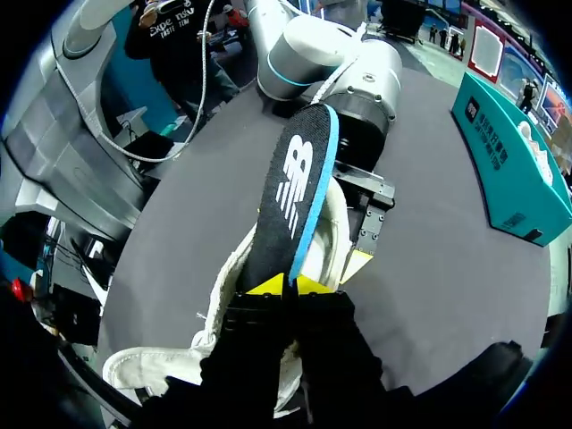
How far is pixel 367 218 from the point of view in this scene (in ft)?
0.580

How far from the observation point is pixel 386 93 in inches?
7.11

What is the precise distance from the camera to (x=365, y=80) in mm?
182

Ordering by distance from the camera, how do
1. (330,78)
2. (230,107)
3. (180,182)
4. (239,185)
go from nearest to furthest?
(330,78), (239,185), (180,182), (230,107)

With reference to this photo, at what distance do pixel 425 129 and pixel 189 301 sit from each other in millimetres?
516

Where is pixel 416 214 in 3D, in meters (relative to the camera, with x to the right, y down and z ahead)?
(0.171, 0.011, 0.216)

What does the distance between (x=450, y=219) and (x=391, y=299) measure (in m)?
0.150

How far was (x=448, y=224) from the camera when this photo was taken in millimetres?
198

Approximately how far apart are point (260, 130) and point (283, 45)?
0.574ft

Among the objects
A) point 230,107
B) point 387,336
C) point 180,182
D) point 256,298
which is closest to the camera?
point 256,298

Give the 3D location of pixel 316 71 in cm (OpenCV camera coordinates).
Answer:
(4.0, -20.1, 23.1)

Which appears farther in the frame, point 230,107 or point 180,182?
point 230,107

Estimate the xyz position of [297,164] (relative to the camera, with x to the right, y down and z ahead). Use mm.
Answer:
(4, -23, 106)

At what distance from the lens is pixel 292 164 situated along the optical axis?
4.29 inches

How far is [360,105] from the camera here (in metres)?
0.127

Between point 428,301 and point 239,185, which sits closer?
point 428,301

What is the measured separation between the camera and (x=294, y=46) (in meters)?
0.189

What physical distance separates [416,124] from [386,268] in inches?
12.42

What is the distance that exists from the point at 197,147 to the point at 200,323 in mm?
328

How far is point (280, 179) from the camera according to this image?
4.69 inches

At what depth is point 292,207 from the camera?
0.103 metres

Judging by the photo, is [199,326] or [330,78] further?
[330,78]

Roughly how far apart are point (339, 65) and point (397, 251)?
0.267m
